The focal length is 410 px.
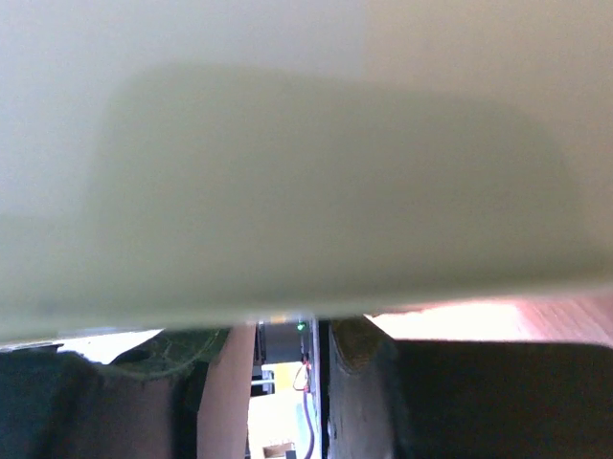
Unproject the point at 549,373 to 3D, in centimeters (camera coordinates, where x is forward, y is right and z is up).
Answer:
(3.2, 1.9, -1.1)

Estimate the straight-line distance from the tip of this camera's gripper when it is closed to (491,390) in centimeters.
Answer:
12.0

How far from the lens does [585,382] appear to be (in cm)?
3.2

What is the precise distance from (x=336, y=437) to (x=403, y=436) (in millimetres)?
38

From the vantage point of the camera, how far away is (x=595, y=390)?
0.031 meters

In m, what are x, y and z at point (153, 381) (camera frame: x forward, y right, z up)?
(0.047, -0.018, -0.018)

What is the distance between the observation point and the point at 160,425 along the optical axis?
5.5cm

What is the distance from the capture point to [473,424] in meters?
0.030

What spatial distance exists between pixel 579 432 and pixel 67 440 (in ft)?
0.136

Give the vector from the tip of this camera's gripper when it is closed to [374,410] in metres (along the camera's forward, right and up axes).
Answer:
(-0.108, 0.014, -0.001)

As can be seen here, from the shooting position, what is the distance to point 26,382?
32 millimetres

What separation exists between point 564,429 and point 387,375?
0.013m

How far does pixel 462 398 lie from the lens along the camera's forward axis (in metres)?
0.031

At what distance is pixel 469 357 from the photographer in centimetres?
3.3

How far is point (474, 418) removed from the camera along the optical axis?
0.099 feet

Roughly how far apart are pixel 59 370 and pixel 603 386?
0.044 metres

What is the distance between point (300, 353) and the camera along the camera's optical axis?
0.569 meters

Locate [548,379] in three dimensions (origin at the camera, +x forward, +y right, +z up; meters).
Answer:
(0.032, 0.019, -0.012)
